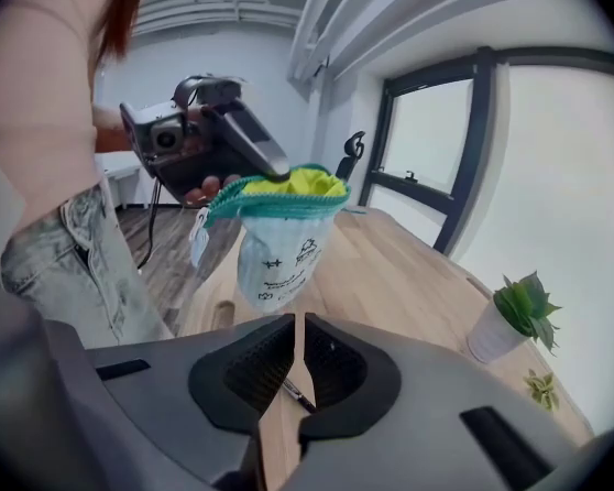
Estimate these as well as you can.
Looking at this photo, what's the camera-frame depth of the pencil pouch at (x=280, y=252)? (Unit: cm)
12.0
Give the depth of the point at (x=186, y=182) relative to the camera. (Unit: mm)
132
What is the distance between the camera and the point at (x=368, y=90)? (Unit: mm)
1056
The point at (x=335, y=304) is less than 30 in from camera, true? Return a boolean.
True
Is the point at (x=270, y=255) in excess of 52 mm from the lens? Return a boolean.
True
